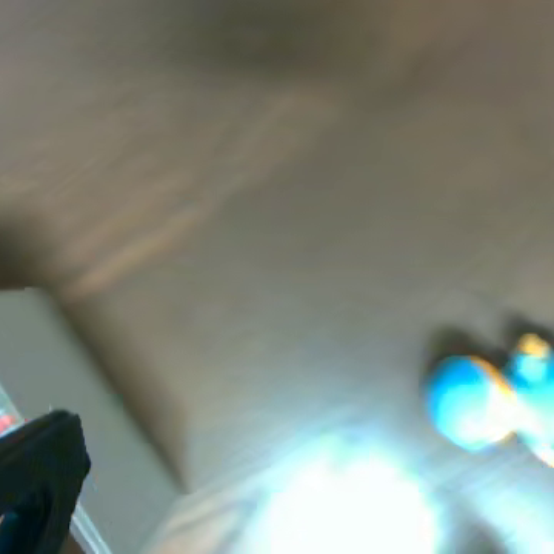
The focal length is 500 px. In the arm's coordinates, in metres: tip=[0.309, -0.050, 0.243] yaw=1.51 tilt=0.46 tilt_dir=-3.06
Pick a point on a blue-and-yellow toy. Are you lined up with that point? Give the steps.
Blue-and-yellow toy: pixel (527, 400)
Where the gripper would land: (342, 334)
Error right in the picture: about 0.114 m
Error up in the picture: about -0.035 m
Picture right, in the arm's axes = (cos(yaw), sin(yaw)) = (cos(1.51), sin(1.51)) = (0.061, 0.998)
Picture up, in the arm's axes = (-sin(yaw), cos(yaw)) = (-0.998, 0.061)
Move = error right * picture right + error up * picture up = 0.114 * (0.061, 0.998) + (-0.035) * (-0.998, 0.061) = (0.042, 0.112) m
Target = tip + move = (0.309, -0.050) + (0.042, 0.112) = (0.351, 0.062) m
Distance to move = sqrt(0.042^2 + 0.112^2) = 0.120 m
Lined up (within 0.02 m)? 0.120 >= 0.02, so no
